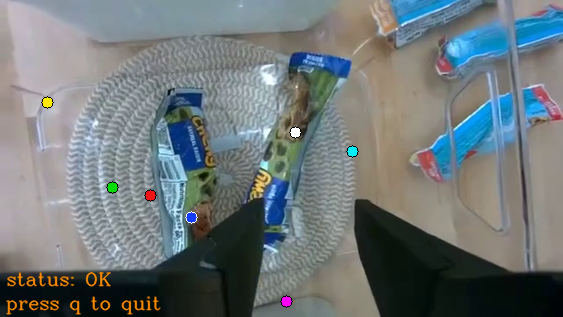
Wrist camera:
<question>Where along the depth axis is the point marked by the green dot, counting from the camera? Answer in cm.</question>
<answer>18.8cm</answer>
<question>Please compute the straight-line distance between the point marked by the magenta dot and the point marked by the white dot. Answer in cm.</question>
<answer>12.5cm</answer>
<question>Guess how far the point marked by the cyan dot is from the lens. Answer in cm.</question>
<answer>21.6cm</answer>
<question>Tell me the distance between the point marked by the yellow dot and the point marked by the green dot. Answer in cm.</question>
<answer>7.0cm</answer>
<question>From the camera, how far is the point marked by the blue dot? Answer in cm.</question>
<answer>17.0cm</answer>
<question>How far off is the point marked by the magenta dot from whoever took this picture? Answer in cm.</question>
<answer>20.9cm</answer>
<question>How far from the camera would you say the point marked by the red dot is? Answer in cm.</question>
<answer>19.2cm</answer>
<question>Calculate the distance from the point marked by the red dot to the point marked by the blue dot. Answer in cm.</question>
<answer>4.2cm</answer>
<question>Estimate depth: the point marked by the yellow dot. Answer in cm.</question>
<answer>18.6cm</answer>
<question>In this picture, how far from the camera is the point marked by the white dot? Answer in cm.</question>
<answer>17.7cm</answer>
